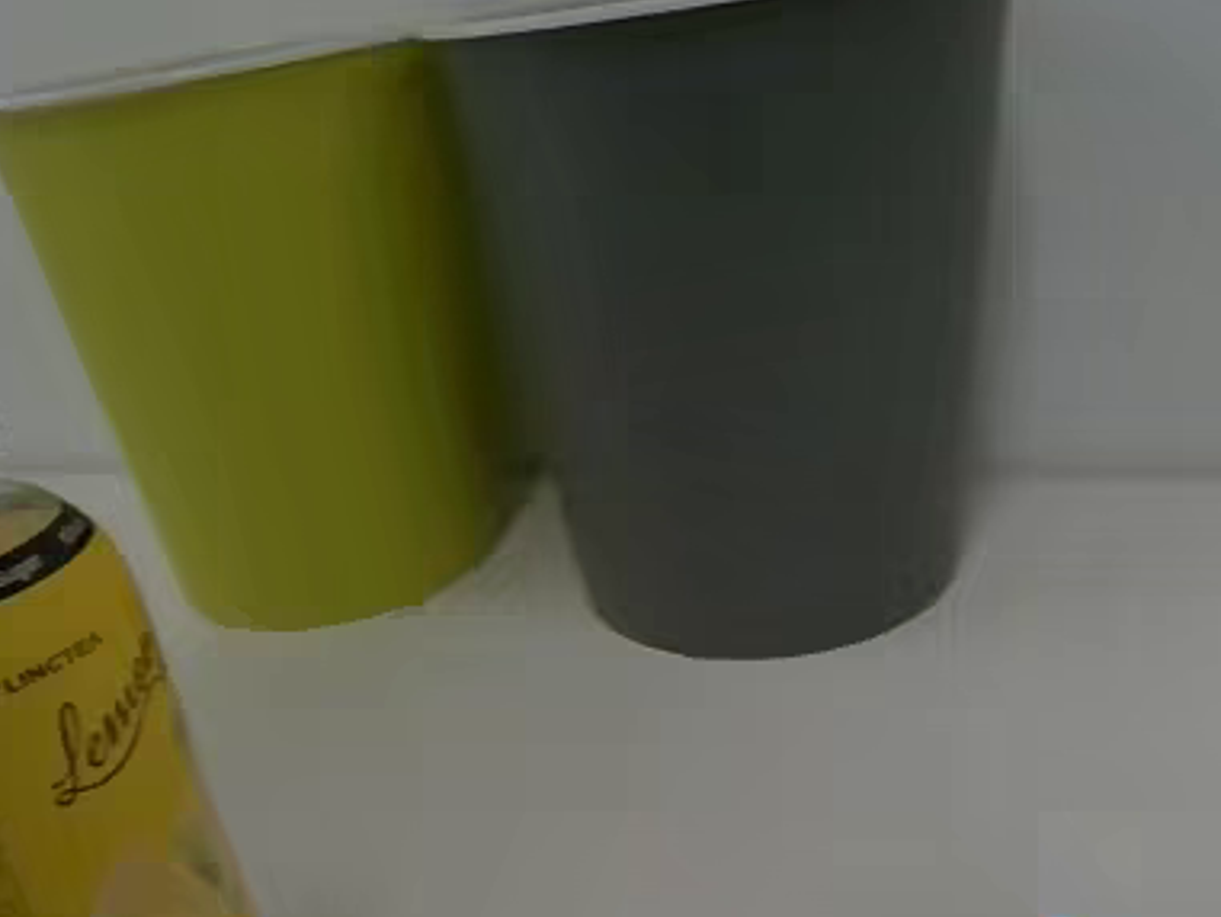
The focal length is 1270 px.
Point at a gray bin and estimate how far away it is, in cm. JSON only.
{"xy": [738, 296], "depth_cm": 39.5}
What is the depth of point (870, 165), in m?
0.378
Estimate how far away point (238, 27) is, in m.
0.614
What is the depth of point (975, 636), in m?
0.463
